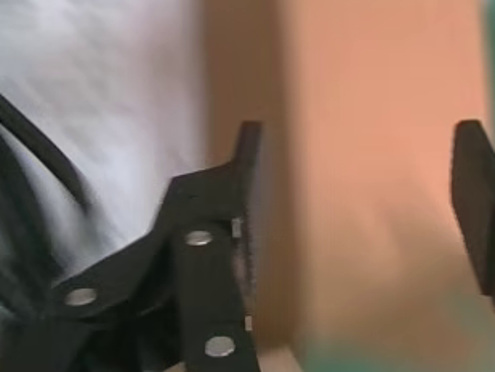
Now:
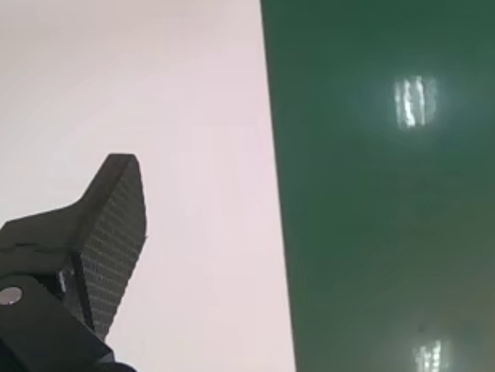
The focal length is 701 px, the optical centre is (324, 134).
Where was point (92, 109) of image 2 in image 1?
out of view
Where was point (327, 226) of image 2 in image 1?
out of view
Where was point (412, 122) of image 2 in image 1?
out of view
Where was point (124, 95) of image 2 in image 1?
out of view
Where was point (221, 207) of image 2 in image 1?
out of view
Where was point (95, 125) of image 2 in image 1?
out of view
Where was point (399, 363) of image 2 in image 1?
out of view
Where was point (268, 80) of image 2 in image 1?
out of view
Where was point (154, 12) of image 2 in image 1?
out of view
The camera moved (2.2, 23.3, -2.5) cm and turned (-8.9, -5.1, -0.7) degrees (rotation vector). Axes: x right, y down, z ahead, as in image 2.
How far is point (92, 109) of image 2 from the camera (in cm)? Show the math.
Same point in image 1: out of view, so can't triangulate
Depth by eye: about 28.3 cm
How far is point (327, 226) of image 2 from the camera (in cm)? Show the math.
Same point in image 1: out of view, so can't triangulate
Depth by eye: about 39.2 cm
